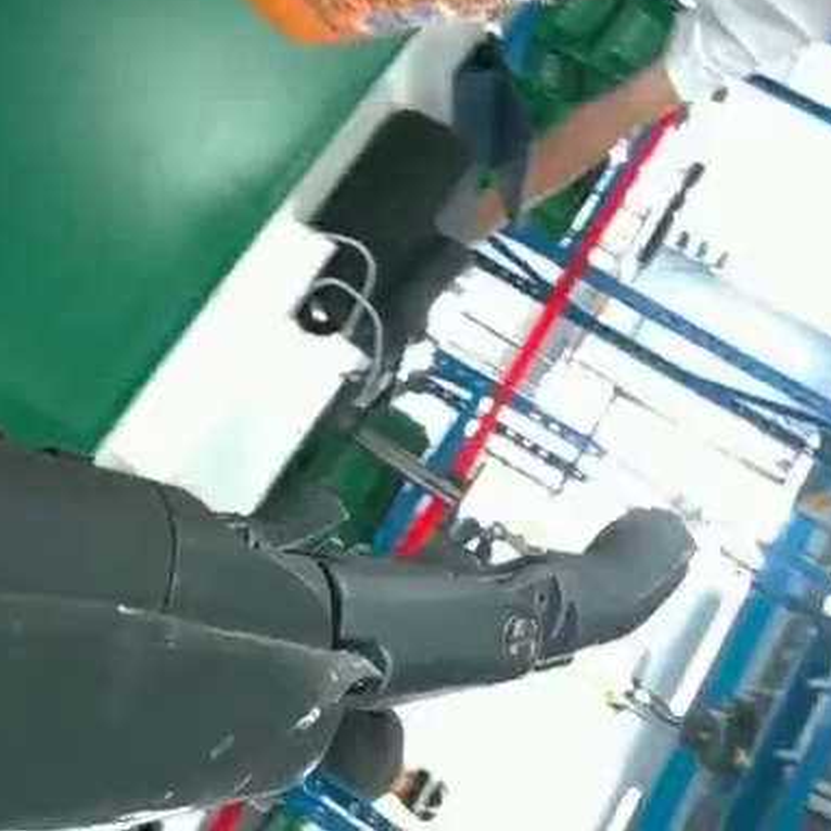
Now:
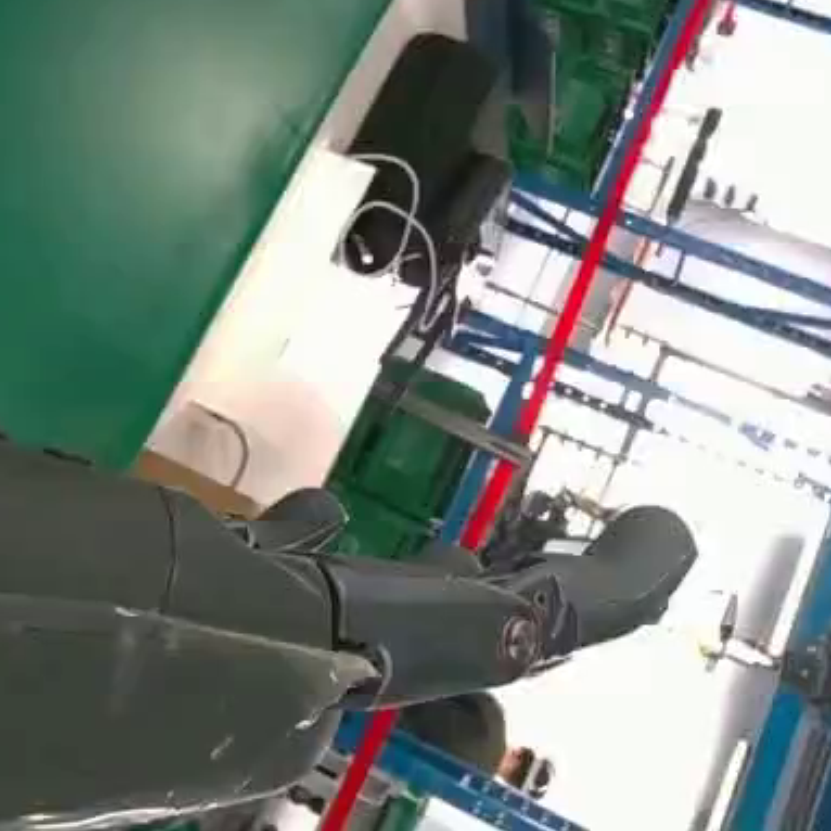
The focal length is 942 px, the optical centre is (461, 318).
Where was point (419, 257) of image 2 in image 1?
[368, 334]
